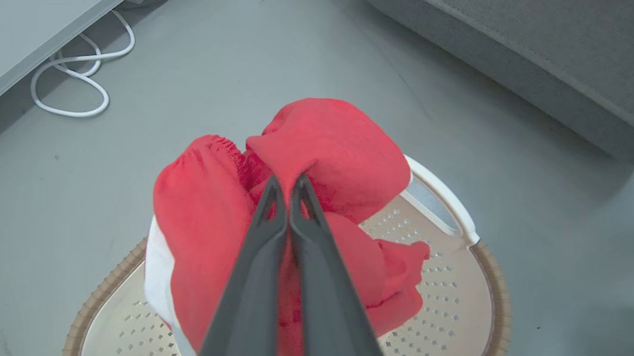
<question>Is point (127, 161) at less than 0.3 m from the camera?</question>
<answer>Nope</answer>
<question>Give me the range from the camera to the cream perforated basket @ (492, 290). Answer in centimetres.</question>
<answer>22.2 cm from the camera.</answer>
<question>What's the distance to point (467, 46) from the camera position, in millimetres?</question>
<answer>Depth: 375 mm.</answer>
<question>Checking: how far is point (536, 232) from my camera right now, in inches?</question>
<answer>Its depth is about 15.1 in.</answer>
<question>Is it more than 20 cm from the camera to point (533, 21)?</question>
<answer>Yep</answer>
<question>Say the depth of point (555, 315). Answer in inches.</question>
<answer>14.0 in from the camera.</answer>
